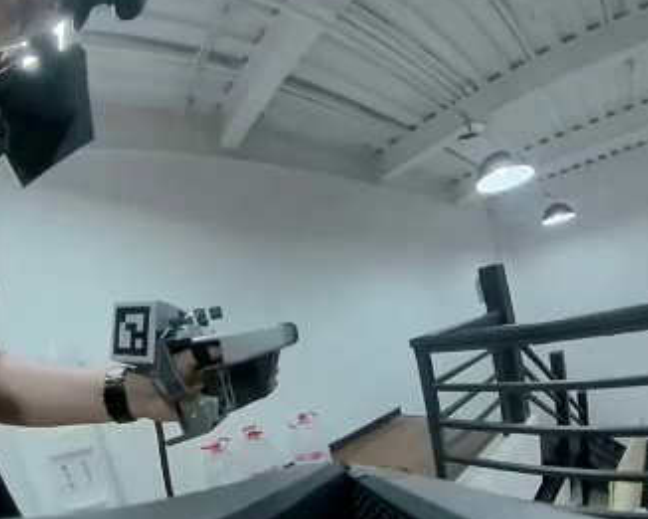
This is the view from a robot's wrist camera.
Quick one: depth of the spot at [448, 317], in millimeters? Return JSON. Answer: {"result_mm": 3536}
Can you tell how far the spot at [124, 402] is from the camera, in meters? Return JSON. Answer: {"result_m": 0.264}
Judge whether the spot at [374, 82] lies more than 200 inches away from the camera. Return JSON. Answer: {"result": false}
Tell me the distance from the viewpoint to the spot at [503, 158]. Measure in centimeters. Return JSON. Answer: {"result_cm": 210.2}
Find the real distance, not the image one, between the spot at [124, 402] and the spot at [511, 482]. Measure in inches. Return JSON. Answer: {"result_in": 77.6}
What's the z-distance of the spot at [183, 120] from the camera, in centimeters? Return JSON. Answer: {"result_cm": 222.9}
